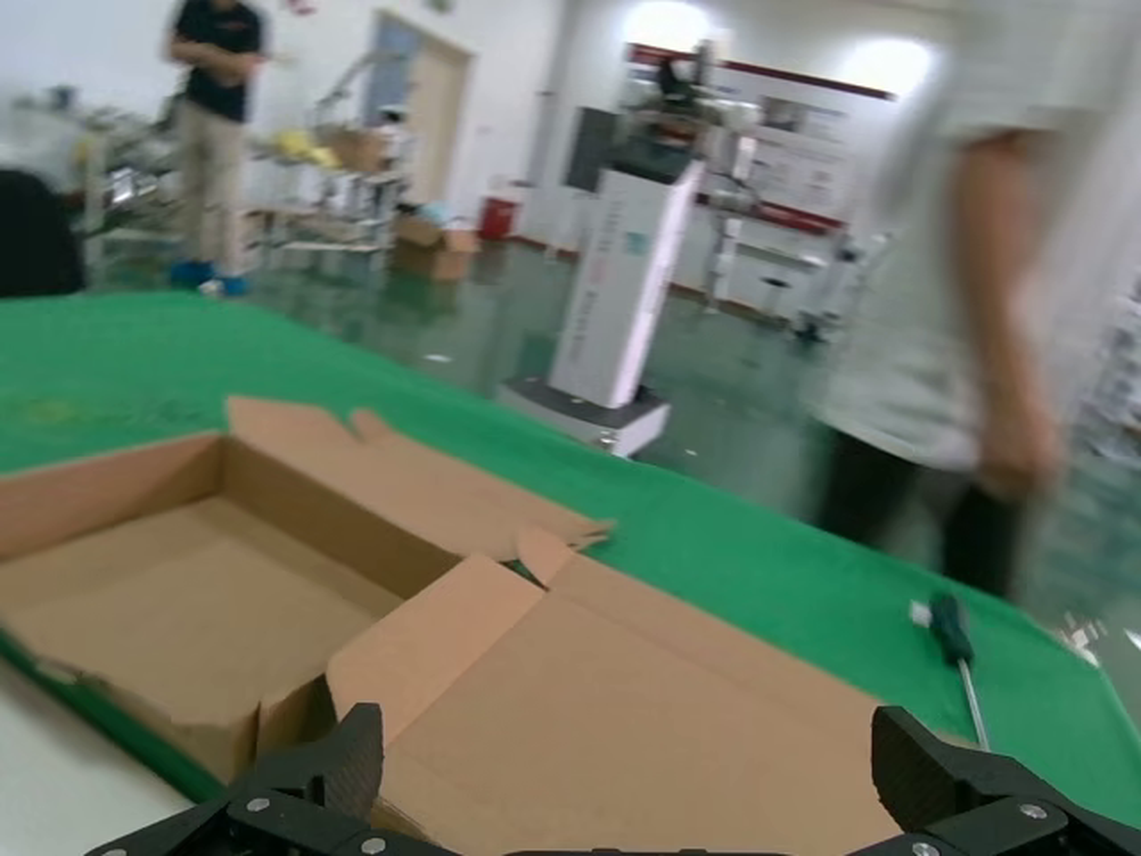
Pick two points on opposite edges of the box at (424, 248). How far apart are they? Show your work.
Real size ≈ 61.7 cm
Endpoints: (396, 241), (471, 260)
Apparent size = √((471 − 396)² + (260 − 241)²) = 77 px
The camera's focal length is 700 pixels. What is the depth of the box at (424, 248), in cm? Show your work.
Distance = focal length × real size / apparent size = 700 × 61.7 / 77 = 560.9 cm
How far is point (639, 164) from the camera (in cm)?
241.6
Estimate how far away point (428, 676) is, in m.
0.346
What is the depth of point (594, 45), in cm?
666.4
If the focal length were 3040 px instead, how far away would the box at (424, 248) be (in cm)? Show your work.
Distance = focal length × real size / apparent size = 3040 × 61.7 / 77 = 2435.9 cm
